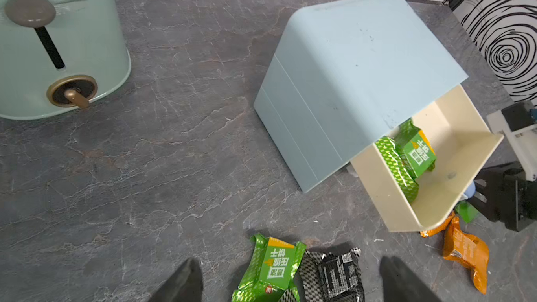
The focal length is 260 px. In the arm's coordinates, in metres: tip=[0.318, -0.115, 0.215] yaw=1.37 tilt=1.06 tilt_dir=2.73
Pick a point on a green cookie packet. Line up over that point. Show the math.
Green cookie packet: at (276, 256)
Going straight down, the gripper lands at: (215, 284)
Error right in the image: about 0.056 m
Error up in the image: about 0.023 m
Image right, in the arm's axes = (cos(yaw), sin(yaw)) = (cos(1.37), sin(1.37)) = (0.199, 0.980)
Image up, in the arm's axes = (-sin(yaw), cos(yaw)) = (-0.980, 0.199)
Move = error right * image right + error up * image up = 0.056 * (0.199, 0.980) + 0.023 * (-0.980, 0.199) = (-0.011, 0.059) m
New position = tip + move = (0.318, -0.115) + (-0.011, 0.059) = (0.307, -0.056) m
Distance to move = sqrt((-0.011)^2 + 0.059^2) = 0.060 m
Lined up to begin with (within 0.02 m)? 0.060 >= 0.02, so no
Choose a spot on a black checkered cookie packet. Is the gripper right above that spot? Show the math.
Black checkered cookie packet: at (331, 274)
Going straight down, the gripper lands at: (215, 284)
Error right in the image: about 0.120 m
Error up in the image: about 0.008 m
Image right, in the arm's axes = (cos(yaw), sin(yaw)) = (cos(1.37), sin(1.37)) = (0.199, 0.980)
Image up, in the arm's axes = (-sin(yaw), cos(yaw)) = (-0.980, 0.199)
Move = error right * image right + error up * image up = 0.120 * (0.199, 0.980) + 0.008 * (-0.980, 0.199) = (0.016, 0.119) m
New position = tip + move = (0.318, -0.115) + (0.016, 0.119) = (0.334, 0.004) m
Distance to move = sqrt(0.016^2 + 0.119^2) = 0.120 m
Lined up (within 0.02 m)? 0.120 >= 0.02, so no
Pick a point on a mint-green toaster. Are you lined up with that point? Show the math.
Mint-green toaster: at (17, 17)
Going straight down, the gripper lands at: (215, 284)
Error right in the image: about -0.159 m
Error up in the image: about 0.130 m
Image right, in the arm's axes = (cos(yaw), sin(yaw)) = (cos(1.37), sin(1.37)) = (0.199, 0.980)
Image up, in the arm's axes = (-sin(yaw), cos(yaw)) = (-0.980, 0.199)
Move = error right * image right + error up * image up = -0.159 * (0.199, 0.980) + 0.130 * (-0.980, 0.199) = (-0.159, -0.130) m
New position = tip + move = (0.318, -0.115) + (-0.159, -0.130) = (0.159, -0.245) m
Distance to move = sqrt((-0.159)^2 + (-0.130)^2) = 0.205 m
Lined up (within 0.02 m)? 0.205 >= 0.02, so no
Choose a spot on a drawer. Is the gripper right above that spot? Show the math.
Drawer: at (462, 140)
Going straight down, the gripper lands at: (215, 284)
Error right in the image: about 0.262 m
Error up in the image: about 0.142 m
Image right, in the arm's axes = (cos(yaw), sin(yaw)) = (cos(1.37), sin(1.37)) = (0.199, 0.980)
Image up, in the arm's axes = (-sin(yaw), cos(yaw)) = (-0.980, 0.199)
Move = error right * image right + error up * image up = 0.262 * (0.199, 0.980) + 0.142 * (-0.980, 0.199) = (-0.087, 0.285) m
New position = tip + move = (0.318, -0.115) + (-0.087, 0.285) = (0.231, 0.170) m
Distance to move = sqrt((-0.087)^2 + 0.285^2) = 0.298 m
Lined up (within 0.02 m)? 0.298 >= 0.02, so no
